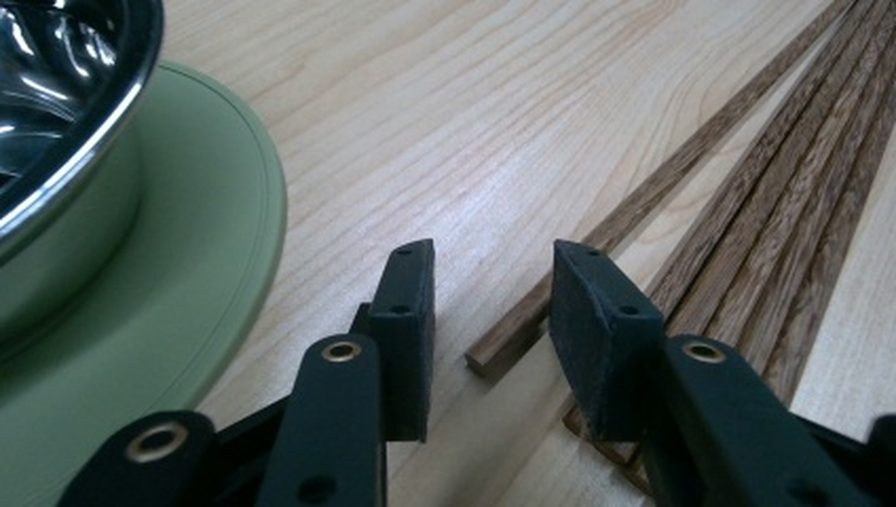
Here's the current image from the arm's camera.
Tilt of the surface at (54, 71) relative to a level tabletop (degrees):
43
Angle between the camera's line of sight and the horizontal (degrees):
58
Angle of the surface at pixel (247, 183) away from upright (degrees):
88
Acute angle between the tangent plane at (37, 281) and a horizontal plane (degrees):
73
